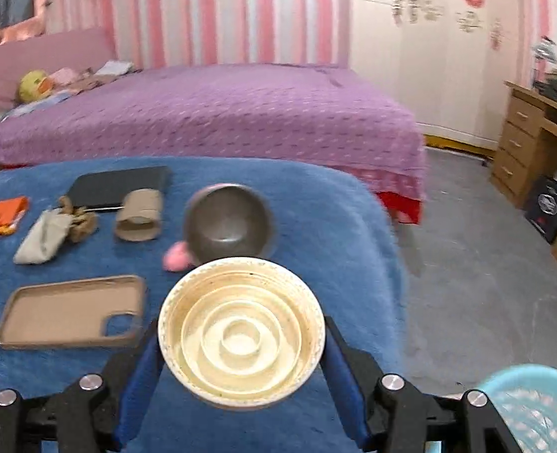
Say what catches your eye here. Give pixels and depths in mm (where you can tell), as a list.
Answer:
- cream lid (241, 333): 104 mm
- turquoise basket (547, 422)

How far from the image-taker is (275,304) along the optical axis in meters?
0.110

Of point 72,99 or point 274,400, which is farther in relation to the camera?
point 72,99

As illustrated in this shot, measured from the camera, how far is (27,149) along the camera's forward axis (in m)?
0.947

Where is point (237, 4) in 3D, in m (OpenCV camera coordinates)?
(-0.297, -1.990, 2.212)

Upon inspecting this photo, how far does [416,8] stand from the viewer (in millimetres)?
1663

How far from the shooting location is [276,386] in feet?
0.296

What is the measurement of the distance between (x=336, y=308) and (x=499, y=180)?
2124 mm

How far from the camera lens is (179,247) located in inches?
11.28

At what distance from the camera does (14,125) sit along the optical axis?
989mm

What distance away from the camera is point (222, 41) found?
7.914ft

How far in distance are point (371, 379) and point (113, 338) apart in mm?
196

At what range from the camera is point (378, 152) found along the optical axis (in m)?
0.932

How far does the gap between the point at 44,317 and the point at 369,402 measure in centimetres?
27.2

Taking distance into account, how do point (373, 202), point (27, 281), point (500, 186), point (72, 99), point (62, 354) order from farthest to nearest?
point (500, 186) → point (72, 99) → point (373, 202) → point (27, 281) → point (62, 354)

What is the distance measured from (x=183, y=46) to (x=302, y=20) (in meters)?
1.124

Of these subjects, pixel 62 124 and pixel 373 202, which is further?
pixel 62 124

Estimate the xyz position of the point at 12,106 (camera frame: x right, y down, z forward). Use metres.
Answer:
(-1.633, -0.807, 1.281)
